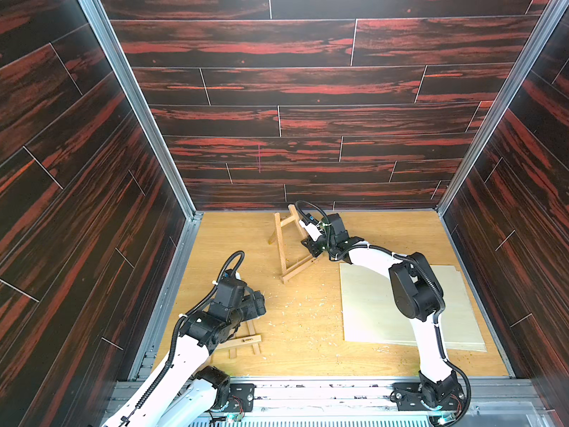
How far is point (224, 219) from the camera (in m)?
1.21
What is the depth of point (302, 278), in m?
0.99
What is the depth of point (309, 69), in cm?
77.9
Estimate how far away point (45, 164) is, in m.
0.56
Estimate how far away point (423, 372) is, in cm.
65.9
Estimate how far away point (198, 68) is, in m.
0.78
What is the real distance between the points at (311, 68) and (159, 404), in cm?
89.4
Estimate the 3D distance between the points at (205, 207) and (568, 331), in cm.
132.8
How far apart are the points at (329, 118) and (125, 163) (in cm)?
67.4
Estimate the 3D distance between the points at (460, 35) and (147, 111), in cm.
98.1
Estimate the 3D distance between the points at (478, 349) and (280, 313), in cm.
65.2
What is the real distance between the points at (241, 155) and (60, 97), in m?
0.51
